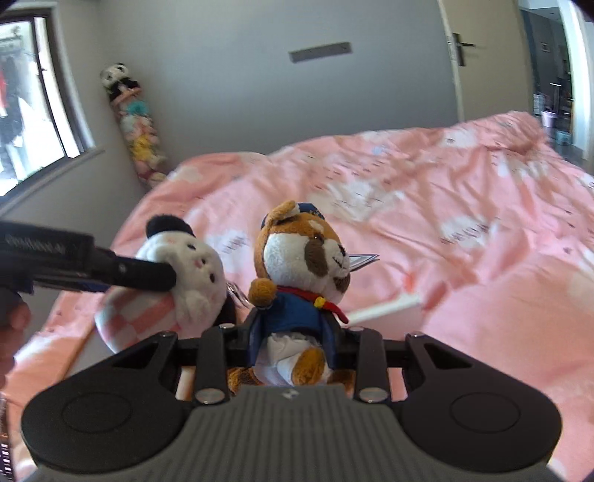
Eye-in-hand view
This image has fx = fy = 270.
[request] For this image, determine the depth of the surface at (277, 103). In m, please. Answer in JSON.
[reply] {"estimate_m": 1.8}
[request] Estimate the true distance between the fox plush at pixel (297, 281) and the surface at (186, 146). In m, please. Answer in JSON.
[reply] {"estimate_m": 2.2}
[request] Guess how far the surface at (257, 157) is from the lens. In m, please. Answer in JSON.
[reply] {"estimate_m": 1.2}
